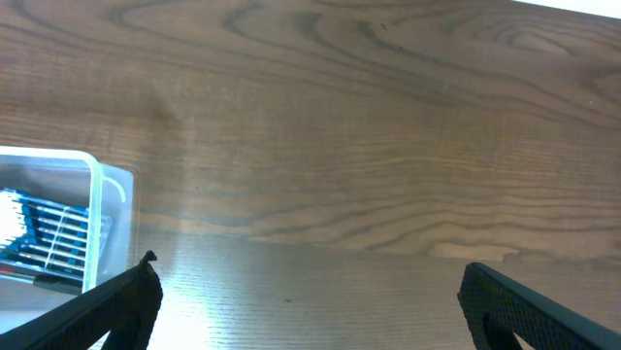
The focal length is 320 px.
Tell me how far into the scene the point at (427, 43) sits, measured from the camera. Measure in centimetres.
41.0 centimetres or so.
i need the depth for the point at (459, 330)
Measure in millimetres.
Around 389 millimetres.
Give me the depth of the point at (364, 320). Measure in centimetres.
The camera is 37.9 centimetres from the point at (364, 320).
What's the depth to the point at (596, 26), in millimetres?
Depth: 437 millimetres.
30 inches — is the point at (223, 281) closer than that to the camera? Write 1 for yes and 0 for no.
1
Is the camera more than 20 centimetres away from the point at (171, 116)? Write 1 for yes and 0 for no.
1
